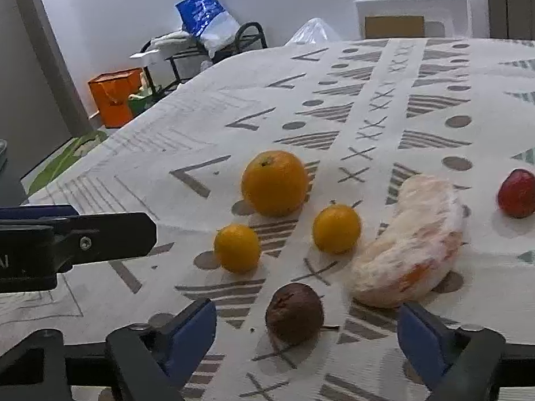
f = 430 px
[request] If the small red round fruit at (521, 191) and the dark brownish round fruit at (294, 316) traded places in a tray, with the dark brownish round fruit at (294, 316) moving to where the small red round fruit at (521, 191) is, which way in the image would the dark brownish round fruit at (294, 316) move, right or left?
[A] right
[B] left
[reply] [A] right
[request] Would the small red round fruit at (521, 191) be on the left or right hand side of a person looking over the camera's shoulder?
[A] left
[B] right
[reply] [B] right
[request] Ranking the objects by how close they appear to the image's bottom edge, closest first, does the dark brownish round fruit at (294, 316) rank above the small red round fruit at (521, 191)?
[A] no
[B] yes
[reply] [B] yes
